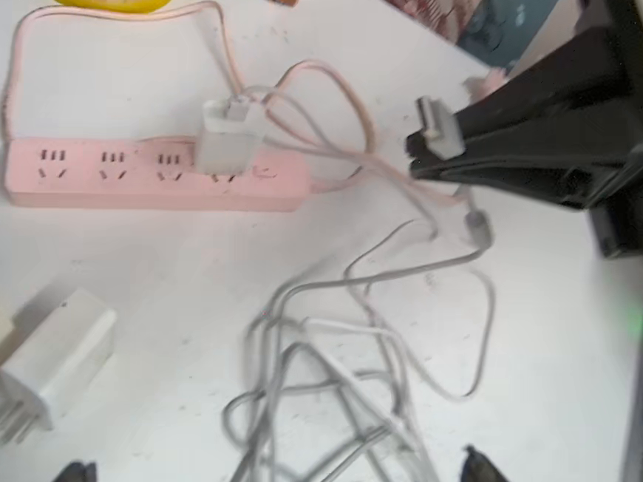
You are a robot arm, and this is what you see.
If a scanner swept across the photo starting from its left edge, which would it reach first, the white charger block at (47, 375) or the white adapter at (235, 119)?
the white charger block

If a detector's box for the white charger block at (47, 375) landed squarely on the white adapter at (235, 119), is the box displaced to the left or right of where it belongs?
right

